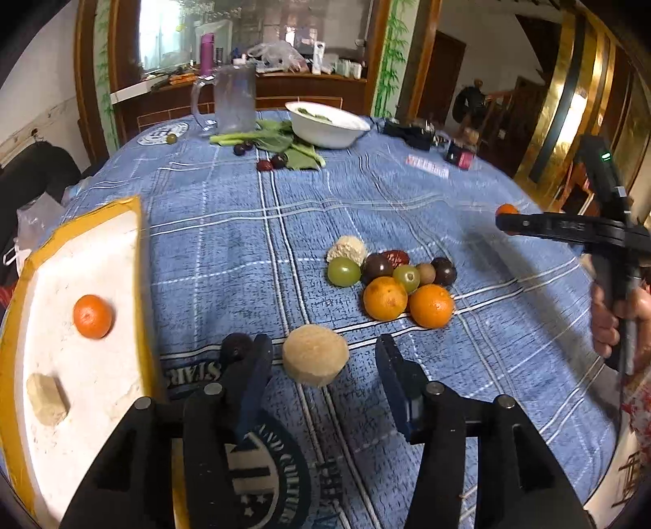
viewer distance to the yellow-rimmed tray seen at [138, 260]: 14.6 centimetres
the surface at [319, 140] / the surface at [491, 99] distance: 333.7 centimetres
